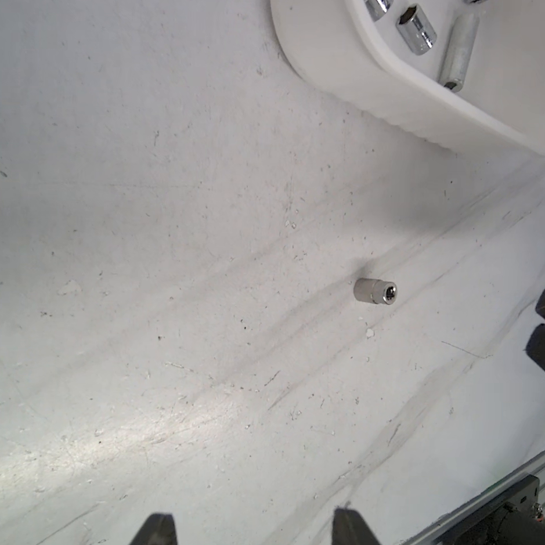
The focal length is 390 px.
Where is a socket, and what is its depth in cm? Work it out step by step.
Pixel: (374, 291)
Endpoints: (353, 288), (396, 295)
Size in pixels = √((396 - 353)² + (295 - 288)²) = 44 px
Actual size ≈ 2.8 cm
Distance from the camera = focal length · actual size / size in pixels = 390 · 2.8 / 44 = 24.8 cm
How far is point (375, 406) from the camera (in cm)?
30.9
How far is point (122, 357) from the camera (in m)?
0.19
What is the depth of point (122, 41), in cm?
17.0
